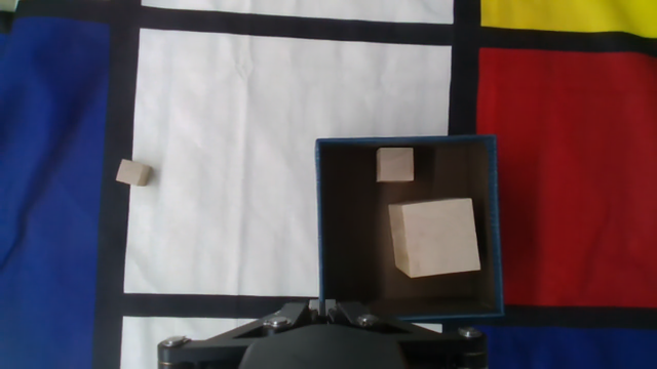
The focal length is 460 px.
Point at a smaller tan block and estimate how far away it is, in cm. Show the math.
Location: (395, 163)
Endpoints: (377, 165), (413, 165)
Size in the image = 413 − 377 = 36 px
Real size ≈ 3.2 cm
Distance from the camera = focal length × real size / size in the image = 460 × 3.2 / 36 = 40.9 cm
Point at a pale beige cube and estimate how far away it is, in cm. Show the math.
Location: (434, 238)
Endpoints: (429, 201), (438, 274)
Size in the image = √((438 − 429)² + (274 − 201)²) = 74 px
Real size ≈ 5.9 cm
Distance from the camera = focal length × real size / size in the image = 460 × 5.9 / 74 = 36.7 cm
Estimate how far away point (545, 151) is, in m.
0.450
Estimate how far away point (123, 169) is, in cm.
41.1
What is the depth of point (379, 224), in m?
0.434
